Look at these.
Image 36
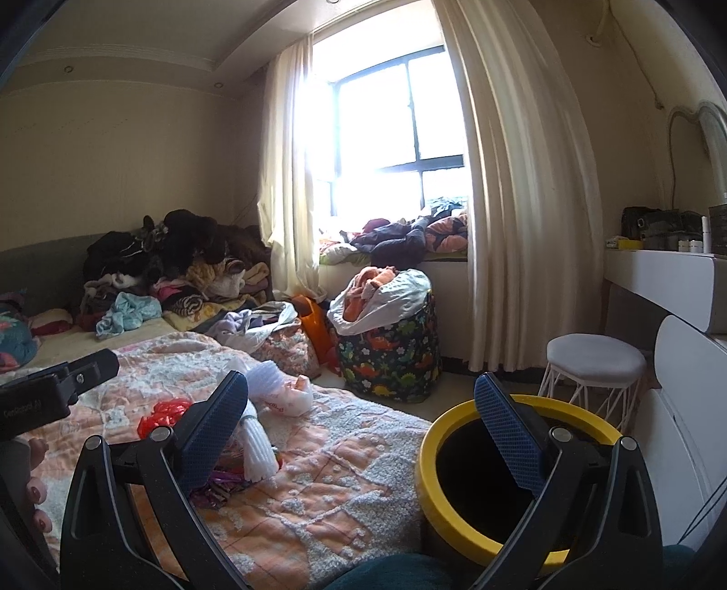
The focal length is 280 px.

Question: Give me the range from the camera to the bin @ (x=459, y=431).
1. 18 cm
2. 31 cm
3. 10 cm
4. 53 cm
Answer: 2

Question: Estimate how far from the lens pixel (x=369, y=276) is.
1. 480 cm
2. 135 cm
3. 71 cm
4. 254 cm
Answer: 2

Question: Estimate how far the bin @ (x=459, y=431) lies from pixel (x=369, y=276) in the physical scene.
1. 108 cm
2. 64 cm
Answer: 1

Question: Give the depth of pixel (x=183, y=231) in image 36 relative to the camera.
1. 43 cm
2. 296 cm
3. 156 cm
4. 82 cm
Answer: 3

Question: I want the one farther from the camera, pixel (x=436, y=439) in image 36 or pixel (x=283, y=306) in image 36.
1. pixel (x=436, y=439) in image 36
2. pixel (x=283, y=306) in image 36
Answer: 2

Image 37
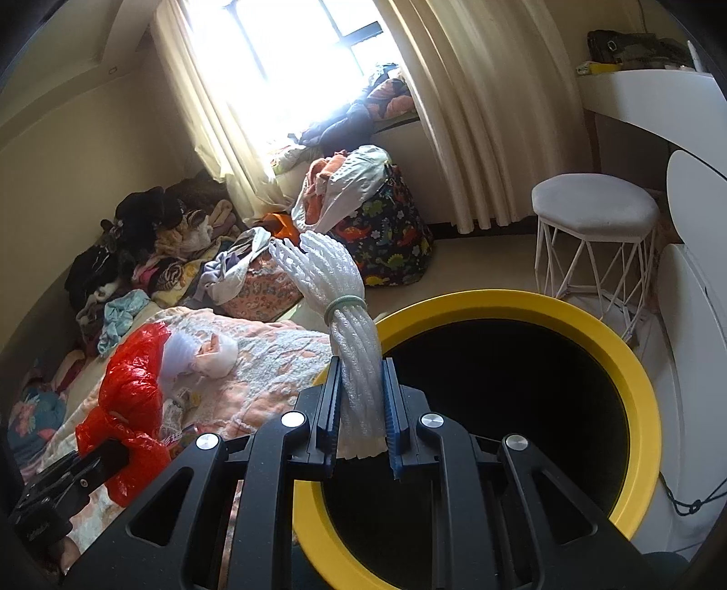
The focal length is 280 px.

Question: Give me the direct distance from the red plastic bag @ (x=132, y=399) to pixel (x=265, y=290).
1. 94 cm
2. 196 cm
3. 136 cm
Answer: 3

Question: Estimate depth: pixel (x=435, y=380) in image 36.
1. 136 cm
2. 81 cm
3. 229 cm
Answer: 1

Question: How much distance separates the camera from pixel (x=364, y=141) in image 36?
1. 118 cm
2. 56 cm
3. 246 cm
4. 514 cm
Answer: 3

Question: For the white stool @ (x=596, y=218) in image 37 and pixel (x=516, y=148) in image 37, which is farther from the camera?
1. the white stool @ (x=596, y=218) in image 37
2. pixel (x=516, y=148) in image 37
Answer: 2

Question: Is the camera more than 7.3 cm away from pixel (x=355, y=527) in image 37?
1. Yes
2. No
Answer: 1

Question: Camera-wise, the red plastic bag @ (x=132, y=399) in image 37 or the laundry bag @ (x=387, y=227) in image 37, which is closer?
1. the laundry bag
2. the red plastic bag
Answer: 2

